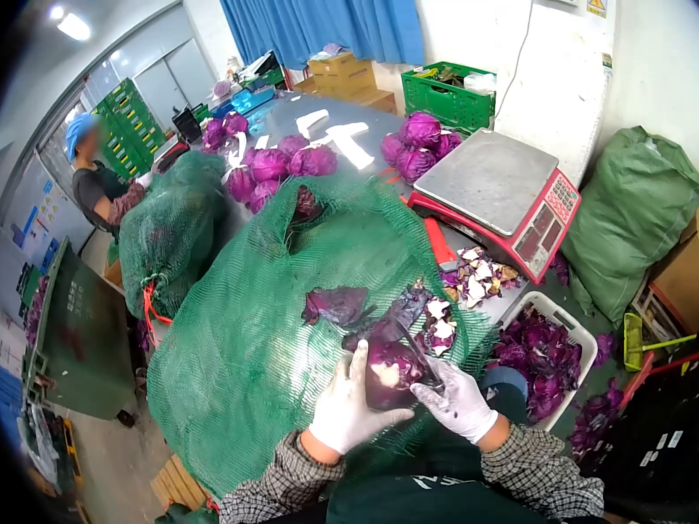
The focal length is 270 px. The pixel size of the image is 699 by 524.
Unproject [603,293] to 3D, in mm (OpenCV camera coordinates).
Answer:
(1273, 158, 885)

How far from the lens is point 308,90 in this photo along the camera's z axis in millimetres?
2440

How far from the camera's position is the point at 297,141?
2.466 feet

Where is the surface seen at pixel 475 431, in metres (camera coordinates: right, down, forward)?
(0.145, 0.205, 0.246)

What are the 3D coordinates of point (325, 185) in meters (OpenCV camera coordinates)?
(-0.056, -0.172, 0.585)

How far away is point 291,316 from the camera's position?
0.532 metres

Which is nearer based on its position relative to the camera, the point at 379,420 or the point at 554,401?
the point at 379,420

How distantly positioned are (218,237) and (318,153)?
402 mm

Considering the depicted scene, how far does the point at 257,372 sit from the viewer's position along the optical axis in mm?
436

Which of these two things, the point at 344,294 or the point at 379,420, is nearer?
the point at 379,420

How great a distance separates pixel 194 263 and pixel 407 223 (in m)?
0.545

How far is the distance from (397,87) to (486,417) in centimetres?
233.4

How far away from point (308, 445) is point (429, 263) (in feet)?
1.212

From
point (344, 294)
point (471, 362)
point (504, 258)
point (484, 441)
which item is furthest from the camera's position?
point (344, 294)

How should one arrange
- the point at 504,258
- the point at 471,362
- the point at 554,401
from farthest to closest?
the point at 554,401 → the point at 504,258 → the point at 471,362

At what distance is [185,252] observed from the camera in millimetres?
573

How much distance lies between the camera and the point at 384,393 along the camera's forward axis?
0.317 meters

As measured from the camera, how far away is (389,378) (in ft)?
1.045

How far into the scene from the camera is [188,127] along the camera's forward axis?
1.390 metres

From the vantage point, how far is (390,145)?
0.652m

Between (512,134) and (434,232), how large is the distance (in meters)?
0.848

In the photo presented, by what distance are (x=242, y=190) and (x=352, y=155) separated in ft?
1.174

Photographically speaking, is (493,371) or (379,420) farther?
(493,371)
